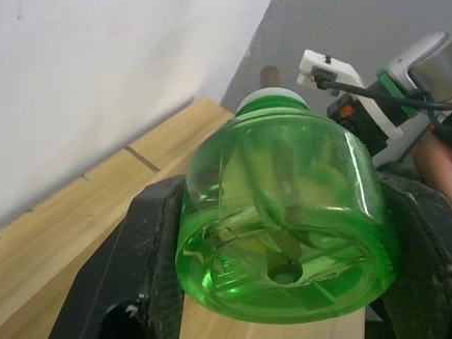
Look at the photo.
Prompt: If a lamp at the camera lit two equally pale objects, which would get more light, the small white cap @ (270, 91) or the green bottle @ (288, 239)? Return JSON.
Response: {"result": "the green bottle"}

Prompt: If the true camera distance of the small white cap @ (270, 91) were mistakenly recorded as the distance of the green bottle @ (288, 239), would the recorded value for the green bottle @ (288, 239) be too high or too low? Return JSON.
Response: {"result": "too high"}

